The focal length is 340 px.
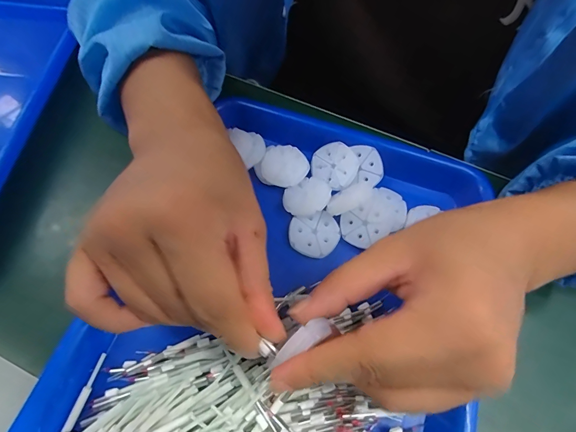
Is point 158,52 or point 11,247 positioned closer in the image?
point 158,52

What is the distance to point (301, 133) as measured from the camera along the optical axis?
31.6 cm

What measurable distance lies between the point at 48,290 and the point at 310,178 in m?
0.215

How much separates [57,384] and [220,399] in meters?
0.099

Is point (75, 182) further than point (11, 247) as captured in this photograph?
Yes

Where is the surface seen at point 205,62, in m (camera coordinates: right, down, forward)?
(-0.066, -0.124, 0.278)

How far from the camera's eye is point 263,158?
0.943 ft

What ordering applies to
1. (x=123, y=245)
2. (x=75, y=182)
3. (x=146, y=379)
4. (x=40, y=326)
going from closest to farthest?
(x=123, y=245), (x=146, y=379), (x=40, y=326), (x=75, y=182)

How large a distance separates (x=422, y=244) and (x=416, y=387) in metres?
0.067

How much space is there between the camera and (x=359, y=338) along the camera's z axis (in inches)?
5.92

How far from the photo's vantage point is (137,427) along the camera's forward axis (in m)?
0.201

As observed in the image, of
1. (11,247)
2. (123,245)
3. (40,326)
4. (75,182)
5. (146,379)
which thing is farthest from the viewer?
(75,182)

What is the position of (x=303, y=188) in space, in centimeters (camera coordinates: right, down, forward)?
(1.2, -2.2, 27.7)

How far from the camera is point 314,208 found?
26.3 cm

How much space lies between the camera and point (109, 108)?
25.5 centimetres

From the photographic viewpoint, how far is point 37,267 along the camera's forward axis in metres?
0.262

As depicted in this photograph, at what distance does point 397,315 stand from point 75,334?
19.3 cm

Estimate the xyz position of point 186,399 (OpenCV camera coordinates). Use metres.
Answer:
(-0.063, 0.113, 0.213)

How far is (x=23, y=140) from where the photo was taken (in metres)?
0.299

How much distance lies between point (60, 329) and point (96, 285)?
0.110 meters

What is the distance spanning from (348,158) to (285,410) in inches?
7.36

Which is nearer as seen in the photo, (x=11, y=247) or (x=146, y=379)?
(x=146, y=379)

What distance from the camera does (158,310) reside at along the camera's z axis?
16.7 centimetres
